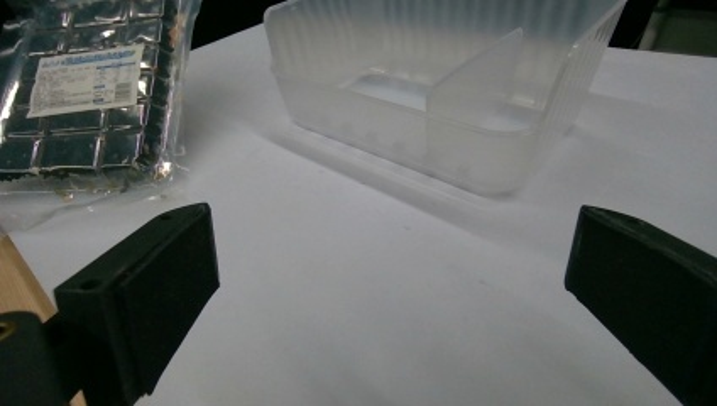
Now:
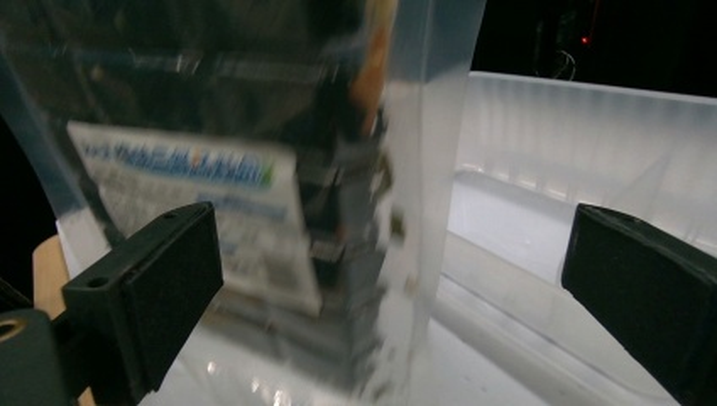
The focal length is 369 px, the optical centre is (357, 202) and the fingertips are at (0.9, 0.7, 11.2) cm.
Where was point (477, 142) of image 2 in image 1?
[381, 52]
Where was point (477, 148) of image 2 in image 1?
[381, 56]
